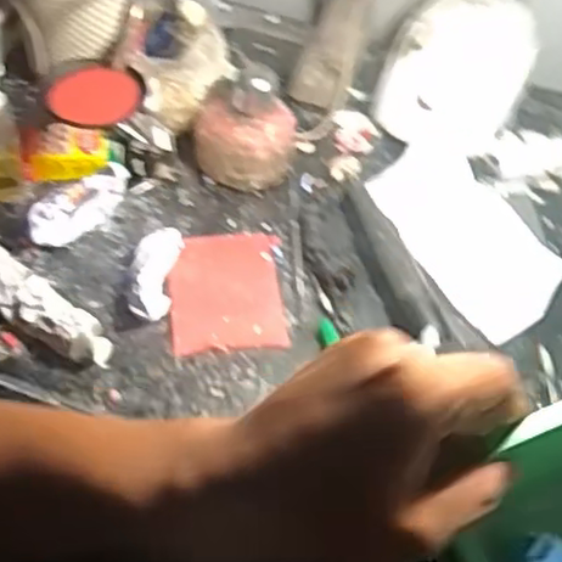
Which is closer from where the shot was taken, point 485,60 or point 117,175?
point 117,175

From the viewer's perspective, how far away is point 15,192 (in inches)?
23.14

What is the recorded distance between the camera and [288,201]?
0.628 m

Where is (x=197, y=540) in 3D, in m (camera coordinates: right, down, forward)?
(-0.032, 0.101, 0.308)

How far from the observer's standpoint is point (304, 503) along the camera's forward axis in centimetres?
29.5

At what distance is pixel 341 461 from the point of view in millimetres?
288

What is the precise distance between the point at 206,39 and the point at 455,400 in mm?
401

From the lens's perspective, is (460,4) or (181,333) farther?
(460,4)

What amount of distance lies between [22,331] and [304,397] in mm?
284

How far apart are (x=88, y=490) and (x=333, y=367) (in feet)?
0.364

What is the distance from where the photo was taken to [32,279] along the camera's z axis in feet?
1.717

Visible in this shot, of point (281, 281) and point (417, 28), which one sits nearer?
point (281, 281)

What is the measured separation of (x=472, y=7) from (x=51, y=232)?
378 millimetres

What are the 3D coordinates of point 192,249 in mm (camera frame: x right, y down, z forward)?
(-64, -22, 577)

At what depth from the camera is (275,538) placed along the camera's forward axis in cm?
30.1

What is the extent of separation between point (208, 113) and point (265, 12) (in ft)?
0.714

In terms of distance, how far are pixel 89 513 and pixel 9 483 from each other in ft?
0.125

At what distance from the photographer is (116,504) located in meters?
0.312

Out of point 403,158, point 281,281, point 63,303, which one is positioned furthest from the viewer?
point 403,158

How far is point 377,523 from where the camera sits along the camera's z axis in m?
0.290

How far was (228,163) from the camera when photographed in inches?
23.49

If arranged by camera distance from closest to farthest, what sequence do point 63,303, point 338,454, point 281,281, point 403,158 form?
point 338,454 < point 63,303 < point 281,281 < point 403,158

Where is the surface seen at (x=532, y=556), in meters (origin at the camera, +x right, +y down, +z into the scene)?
(0.109, 0.120, 0.353)
